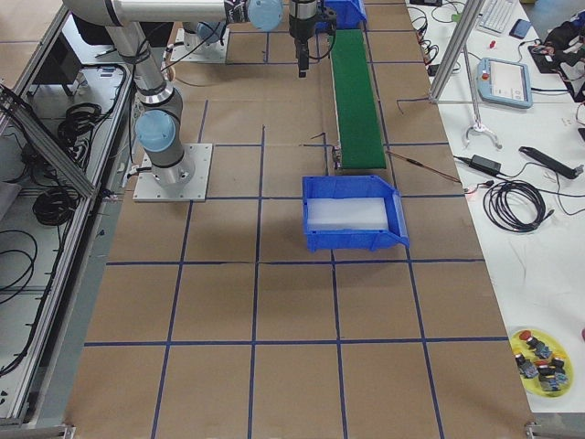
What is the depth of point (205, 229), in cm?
112.2
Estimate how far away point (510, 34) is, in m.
1.786
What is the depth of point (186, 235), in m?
1.115
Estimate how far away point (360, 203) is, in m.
1.122
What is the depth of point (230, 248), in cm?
108.7
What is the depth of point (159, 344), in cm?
94.5
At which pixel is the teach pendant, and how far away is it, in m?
(502, 81), 1.530 m
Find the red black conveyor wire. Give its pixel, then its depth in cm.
(411, 161), 125.3 cm
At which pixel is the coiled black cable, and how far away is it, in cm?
(494, 200), 124.8 cm
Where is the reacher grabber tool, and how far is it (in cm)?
(478, 126), 142.5 cm
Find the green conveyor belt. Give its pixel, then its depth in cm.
(360, 143), 121.1 cm
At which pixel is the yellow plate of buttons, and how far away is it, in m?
(544, 365), 0.948 m
